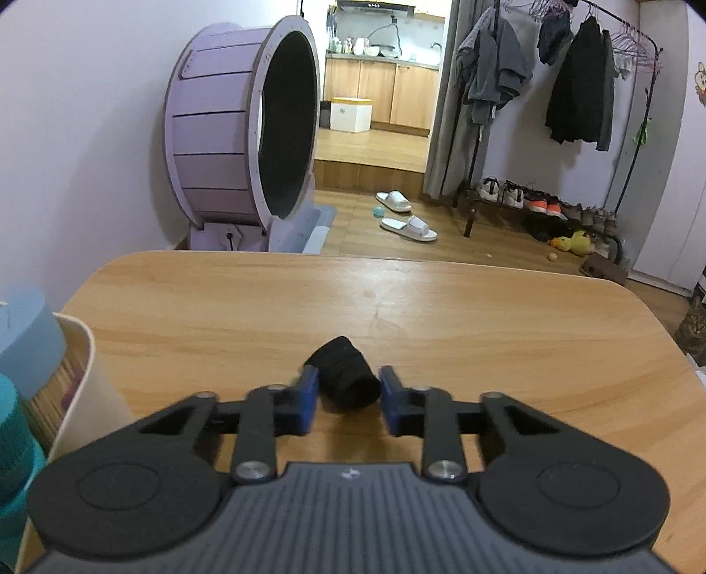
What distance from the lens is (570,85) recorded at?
3.447ft

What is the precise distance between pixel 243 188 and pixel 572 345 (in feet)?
2.75

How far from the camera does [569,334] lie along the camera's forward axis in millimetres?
219

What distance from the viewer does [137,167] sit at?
2.587 feet

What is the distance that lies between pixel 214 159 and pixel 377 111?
2614 millimetres

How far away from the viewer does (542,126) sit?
1432mm

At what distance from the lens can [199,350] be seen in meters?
0.18

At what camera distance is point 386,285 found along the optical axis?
0.25 m

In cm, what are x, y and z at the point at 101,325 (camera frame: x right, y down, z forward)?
(-17.9, 2.3, 18.8)

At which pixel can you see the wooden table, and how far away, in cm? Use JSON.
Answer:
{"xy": [441, 309], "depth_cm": 23.1}

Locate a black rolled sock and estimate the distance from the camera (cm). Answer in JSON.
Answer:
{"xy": [347, 378], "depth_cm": 14.9}

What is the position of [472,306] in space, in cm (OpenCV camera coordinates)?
(9.4, 1.0, 23.7)

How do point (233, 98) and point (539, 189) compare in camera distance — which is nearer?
point (233, 98)

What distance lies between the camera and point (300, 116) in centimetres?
134.3

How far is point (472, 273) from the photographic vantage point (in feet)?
0.91

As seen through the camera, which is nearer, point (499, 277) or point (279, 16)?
point (499, 277)

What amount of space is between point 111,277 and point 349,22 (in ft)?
12.18

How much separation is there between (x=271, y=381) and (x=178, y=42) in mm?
1170

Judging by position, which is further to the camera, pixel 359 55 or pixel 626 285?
pixel 359 55
